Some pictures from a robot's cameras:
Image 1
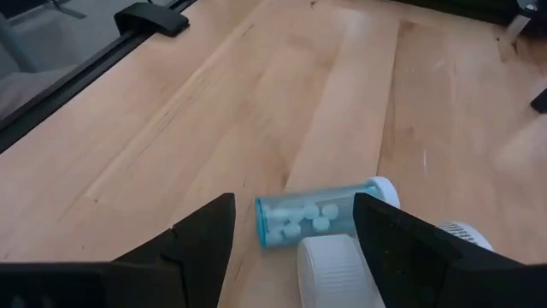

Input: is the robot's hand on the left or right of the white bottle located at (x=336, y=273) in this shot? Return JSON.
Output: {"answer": "left"}
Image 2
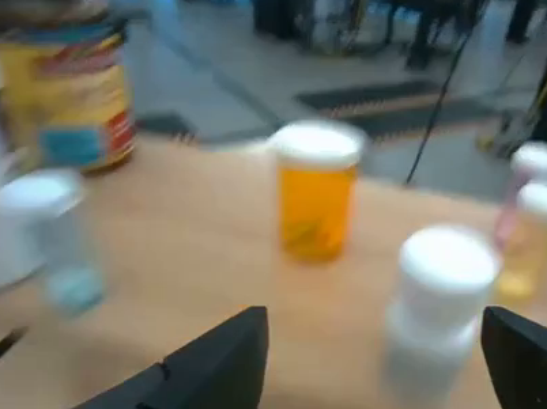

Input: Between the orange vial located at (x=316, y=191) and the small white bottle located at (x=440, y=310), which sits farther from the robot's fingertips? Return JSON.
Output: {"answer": "orange vial"}
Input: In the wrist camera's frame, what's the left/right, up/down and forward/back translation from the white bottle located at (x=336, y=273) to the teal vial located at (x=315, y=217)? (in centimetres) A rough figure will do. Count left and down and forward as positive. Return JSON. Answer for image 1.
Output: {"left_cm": 0, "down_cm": -1, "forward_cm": 2}
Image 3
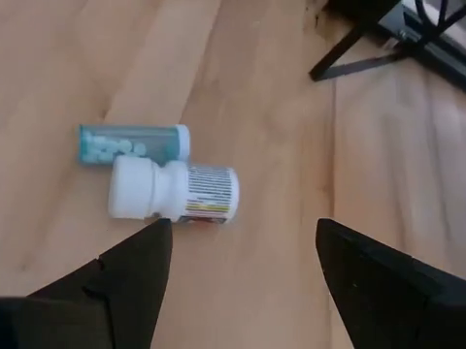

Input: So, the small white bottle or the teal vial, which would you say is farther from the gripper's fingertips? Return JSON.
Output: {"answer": "teal vial"}
